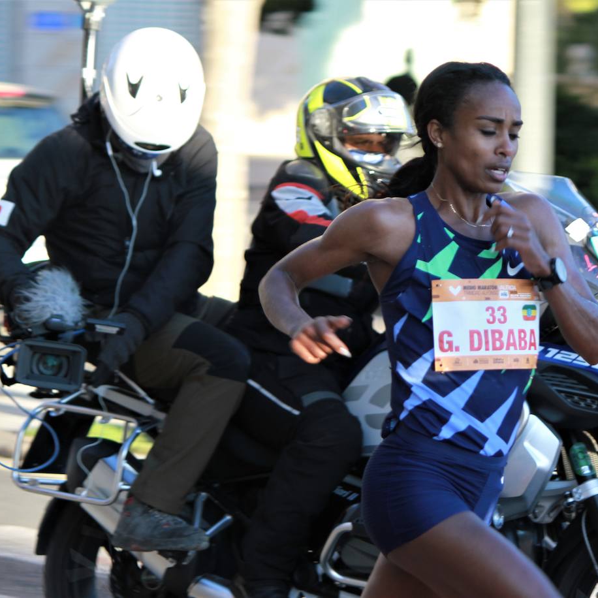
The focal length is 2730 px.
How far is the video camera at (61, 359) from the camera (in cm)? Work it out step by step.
Opposite edges: (12, 379), (123, 326)
Real span ≈ 35.8 cm
Span in the image = sqrt((123 - 12)^2 + (379 - 326)^2) = 123 px
Distance = focal length * real span / span in the image = 2730 * 35.8 / 123 = 794.6 cm
